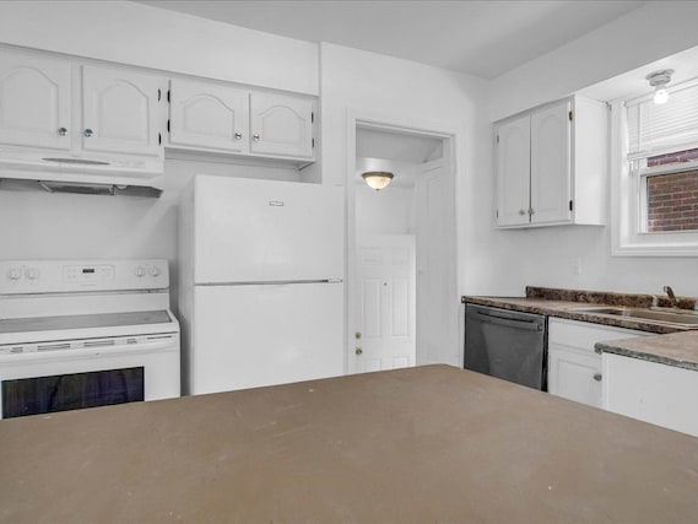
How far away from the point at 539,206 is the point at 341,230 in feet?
4.81

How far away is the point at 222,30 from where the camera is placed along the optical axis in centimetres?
269

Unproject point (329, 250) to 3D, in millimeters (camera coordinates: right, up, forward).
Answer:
(-111, 63, 2538)

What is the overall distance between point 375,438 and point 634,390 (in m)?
1.33

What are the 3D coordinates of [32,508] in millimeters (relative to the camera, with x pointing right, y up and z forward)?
(-284, -221, 401)

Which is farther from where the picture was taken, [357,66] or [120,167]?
[357,66]

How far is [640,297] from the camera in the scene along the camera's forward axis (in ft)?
8.80

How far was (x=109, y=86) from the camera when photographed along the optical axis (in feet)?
7.95

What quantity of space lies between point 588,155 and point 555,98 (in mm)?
443

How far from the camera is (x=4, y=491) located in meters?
0.43

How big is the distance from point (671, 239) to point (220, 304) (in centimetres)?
263

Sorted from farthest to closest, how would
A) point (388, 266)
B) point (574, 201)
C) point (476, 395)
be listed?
point (388, 266) > point (574, 201) > point (476, 395)

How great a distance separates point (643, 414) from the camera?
4.81ft

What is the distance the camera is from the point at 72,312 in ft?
8.44

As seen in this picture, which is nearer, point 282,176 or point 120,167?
point 120,167

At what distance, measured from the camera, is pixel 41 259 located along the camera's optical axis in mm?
2554

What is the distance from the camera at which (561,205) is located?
114 inches

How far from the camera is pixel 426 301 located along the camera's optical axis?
376 cm

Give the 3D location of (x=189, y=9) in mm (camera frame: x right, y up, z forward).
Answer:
(-905, 1435, 2530)

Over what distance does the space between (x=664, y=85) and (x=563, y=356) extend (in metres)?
1.66

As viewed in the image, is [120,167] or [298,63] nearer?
[120,167]

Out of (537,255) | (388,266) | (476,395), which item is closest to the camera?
(476,395)

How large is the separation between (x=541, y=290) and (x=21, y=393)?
3214 millimetres
